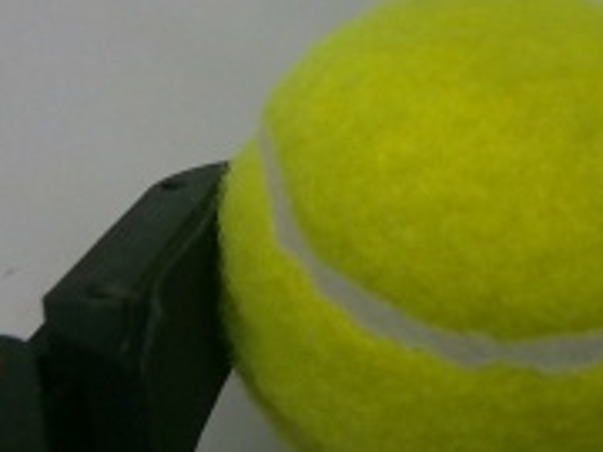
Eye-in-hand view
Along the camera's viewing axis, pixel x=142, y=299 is 2.7 in out.
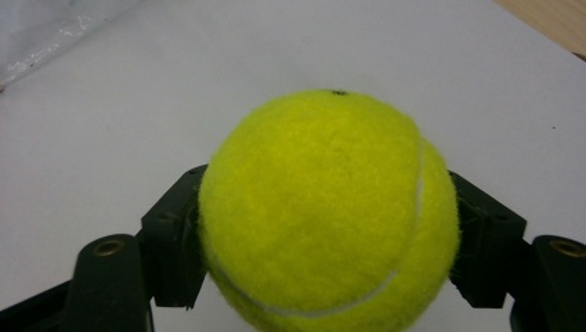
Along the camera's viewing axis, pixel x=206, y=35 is 9.3 in out.
